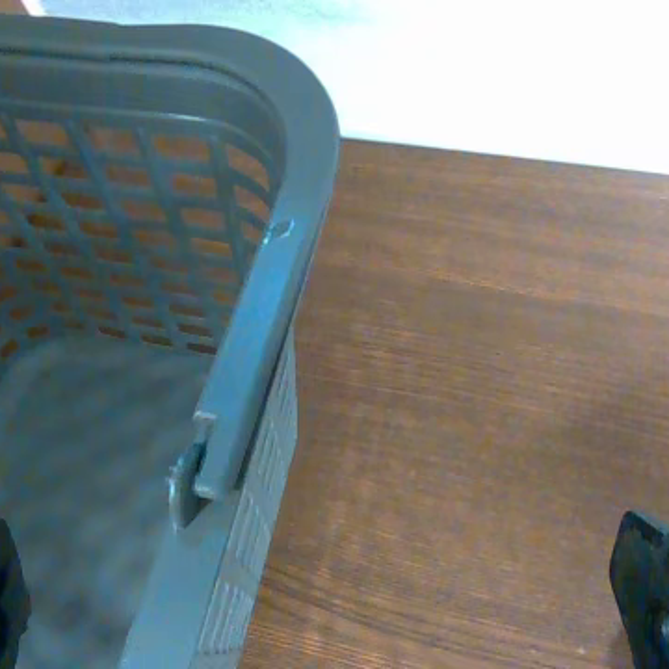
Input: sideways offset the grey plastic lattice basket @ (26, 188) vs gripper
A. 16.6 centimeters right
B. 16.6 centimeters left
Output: B.
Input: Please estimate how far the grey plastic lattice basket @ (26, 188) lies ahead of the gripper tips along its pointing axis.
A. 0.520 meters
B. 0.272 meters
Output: B.
